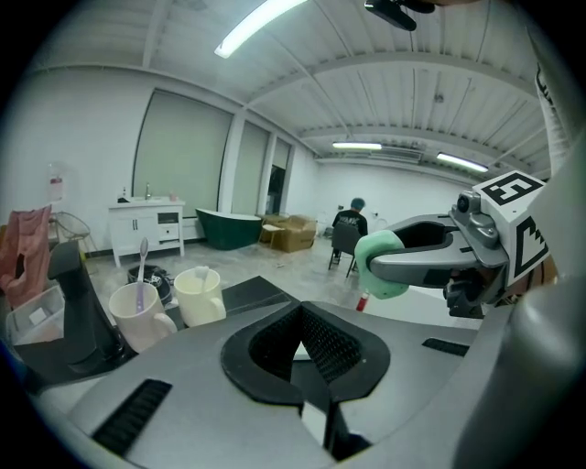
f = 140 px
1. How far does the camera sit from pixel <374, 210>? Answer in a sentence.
The depth is 377 centimeters.
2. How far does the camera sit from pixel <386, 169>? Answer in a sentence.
The depth is 341 centimeters.
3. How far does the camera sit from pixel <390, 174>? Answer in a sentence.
The depth is 338 centimeters.
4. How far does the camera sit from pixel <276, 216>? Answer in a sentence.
The depth is 318 centimeters.
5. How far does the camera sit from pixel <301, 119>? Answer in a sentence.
The depth is 262 centimeters.
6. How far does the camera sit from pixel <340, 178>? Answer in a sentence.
The depth is 427 centimeters.
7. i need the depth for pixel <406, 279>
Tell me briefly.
Around 10 centimeters.
